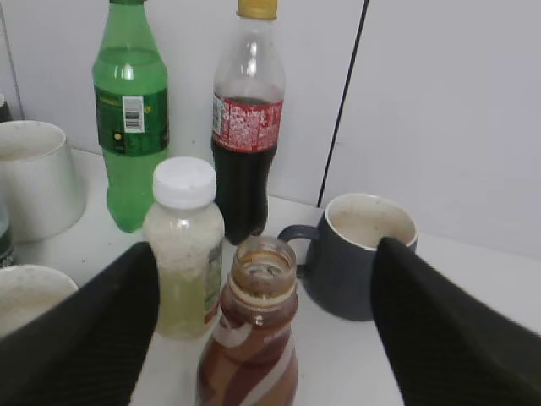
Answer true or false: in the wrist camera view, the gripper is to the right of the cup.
False.
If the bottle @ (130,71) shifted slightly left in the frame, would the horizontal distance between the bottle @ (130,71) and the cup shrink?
No.
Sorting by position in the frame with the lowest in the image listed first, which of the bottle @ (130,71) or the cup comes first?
The cup.
